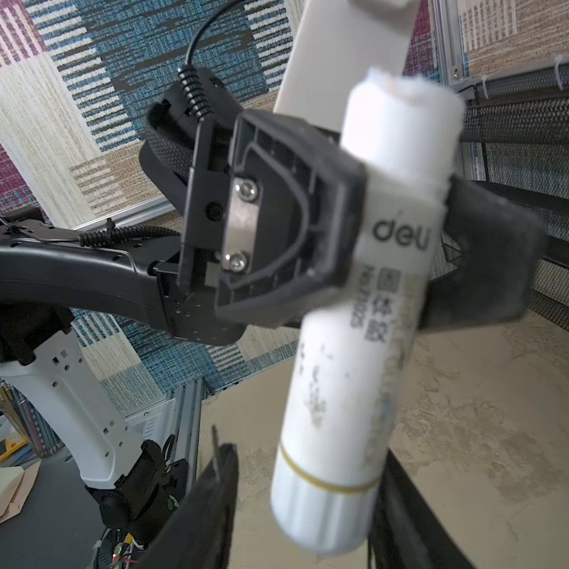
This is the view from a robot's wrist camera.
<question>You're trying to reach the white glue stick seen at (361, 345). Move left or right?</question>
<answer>Hmm, right.</answer>
